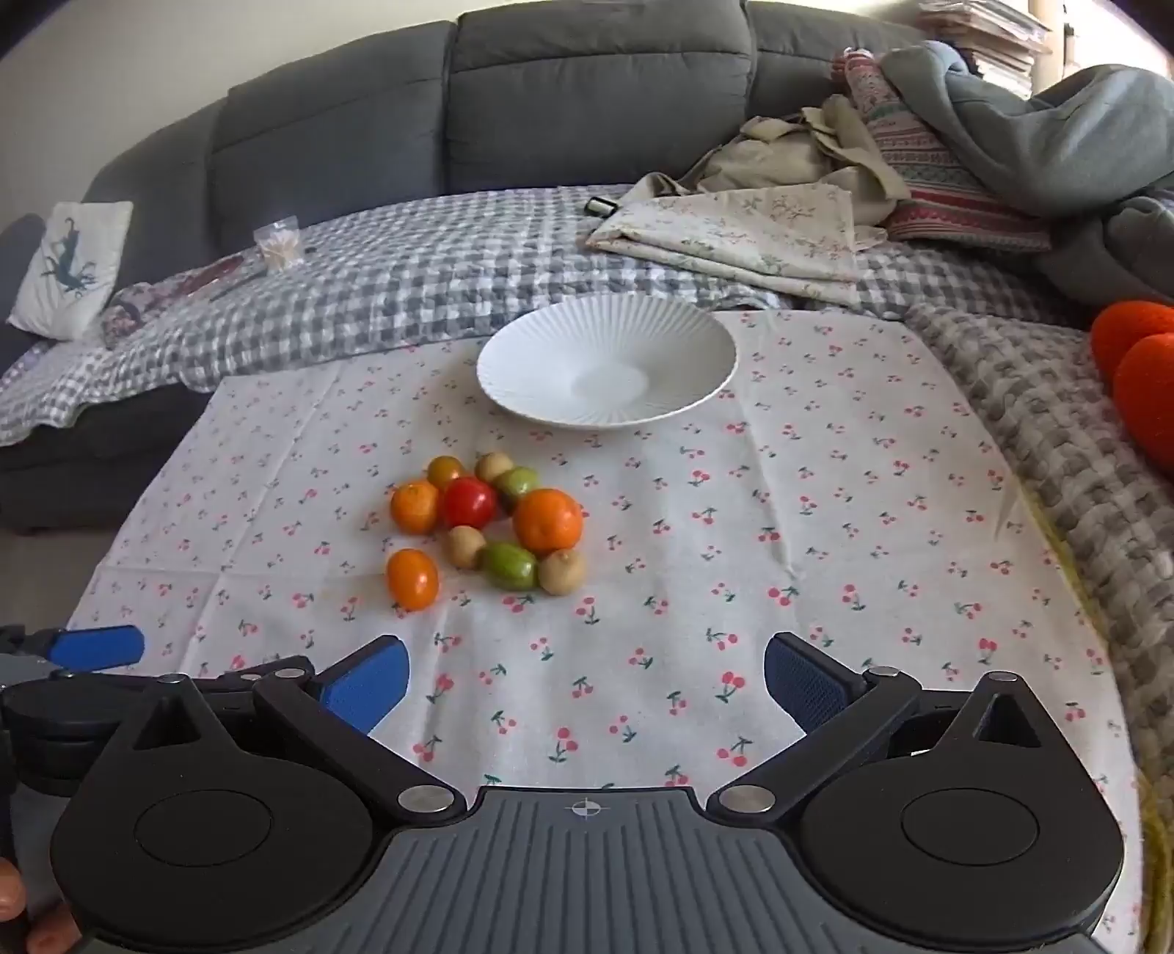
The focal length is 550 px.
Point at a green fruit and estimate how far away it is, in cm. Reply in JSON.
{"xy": [511, 568], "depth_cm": 31.7}
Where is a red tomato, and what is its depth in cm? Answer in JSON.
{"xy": [470, 501], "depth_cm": 35.0}
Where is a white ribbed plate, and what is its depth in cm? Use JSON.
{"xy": [593, 362], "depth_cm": 50.8}
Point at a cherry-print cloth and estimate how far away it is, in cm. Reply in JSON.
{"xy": [837, 501], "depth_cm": 39.2}
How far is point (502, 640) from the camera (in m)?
0.30
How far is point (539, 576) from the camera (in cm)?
32.4
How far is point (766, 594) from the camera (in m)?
0.33
